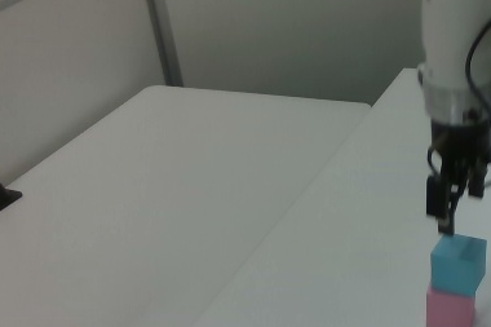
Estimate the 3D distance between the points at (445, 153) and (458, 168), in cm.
2.8
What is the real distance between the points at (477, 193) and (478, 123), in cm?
16.6
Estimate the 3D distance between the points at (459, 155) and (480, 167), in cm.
7.8
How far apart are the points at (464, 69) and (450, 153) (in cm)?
11.7
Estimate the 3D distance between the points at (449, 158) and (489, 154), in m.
0.112
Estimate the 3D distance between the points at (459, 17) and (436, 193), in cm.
22.4
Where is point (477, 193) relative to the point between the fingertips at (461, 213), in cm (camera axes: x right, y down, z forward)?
2.4, -3.1, 2.1
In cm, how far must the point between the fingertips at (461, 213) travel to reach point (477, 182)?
5.0
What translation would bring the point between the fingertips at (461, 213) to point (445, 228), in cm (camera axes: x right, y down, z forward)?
-2.8, 2.3, -4.7
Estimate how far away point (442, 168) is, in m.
0.989
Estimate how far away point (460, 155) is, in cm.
96.9
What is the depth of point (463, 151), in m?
0.964
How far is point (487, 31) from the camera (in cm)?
86.0
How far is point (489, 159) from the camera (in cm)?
107.3
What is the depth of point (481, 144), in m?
0.965
